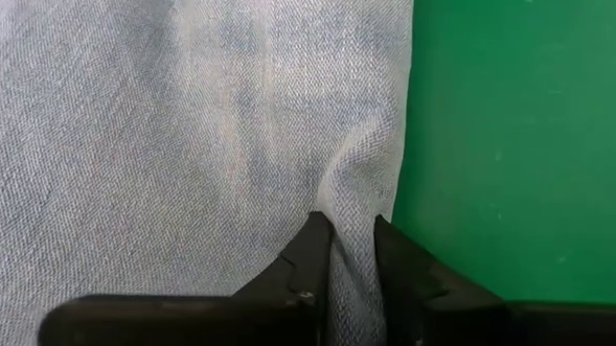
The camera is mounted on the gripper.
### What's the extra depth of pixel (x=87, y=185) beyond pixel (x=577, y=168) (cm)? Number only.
3.1

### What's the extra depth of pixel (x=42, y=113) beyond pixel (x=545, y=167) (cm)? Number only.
3.1

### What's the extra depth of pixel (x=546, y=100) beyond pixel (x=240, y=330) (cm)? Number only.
7.6

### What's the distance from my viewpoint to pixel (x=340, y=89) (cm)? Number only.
12.4

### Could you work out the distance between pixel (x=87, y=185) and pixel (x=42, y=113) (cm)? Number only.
3.9

